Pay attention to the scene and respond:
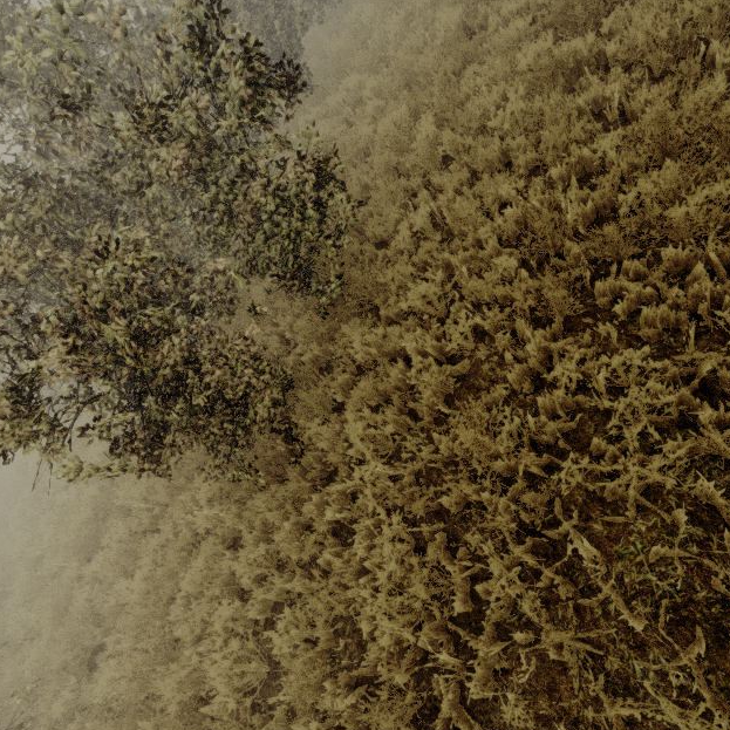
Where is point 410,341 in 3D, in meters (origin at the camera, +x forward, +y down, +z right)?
(4.75, -0.30, 0.58)

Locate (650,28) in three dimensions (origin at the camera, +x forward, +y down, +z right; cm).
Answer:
(408, -366, 312)

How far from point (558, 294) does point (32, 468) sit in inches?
676

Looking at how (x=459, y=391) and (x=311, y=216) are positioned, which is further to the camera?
(x=311, y=216)

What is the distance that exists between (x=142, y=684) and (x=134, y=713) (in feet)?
1.08

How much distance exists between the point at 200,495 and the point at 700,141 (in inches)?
296

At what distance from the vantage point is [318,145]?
500cm

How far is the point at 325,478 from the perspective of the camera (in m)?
5.02

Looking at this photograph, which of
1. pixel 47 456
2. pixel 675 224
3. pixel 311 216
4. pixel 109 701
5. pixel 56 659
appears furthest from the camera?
pixel 56 659

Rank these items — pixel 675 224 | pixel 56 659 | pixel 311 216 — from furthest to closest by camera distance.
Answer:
pixel 56 659
pixel 311 216
pixel 675 224

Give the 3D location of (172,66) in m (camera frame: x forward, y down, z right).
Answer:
(3.51, -2.76, -1.77)

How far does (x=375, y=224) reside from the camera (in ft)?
21.4

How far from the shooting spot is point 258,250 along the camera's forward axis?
5218mm

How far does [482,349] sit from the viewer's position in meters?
4.26

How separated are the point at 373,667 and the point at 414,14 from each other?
13.1 metres

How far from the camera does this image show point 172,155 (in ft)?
11.4

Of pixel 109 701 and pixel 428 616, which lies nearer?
pixel 428 616

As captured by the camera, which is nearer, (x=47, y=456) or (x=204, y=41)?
(x=47, y=456)

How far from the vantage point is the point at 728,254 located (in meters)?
3.11

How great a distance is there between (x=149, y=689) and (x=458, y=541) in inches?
174

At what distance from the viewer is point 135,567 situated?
22.3ft

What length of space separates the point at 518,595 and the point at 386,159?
686 centimetres

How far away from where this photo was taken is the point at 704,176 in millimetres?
3518
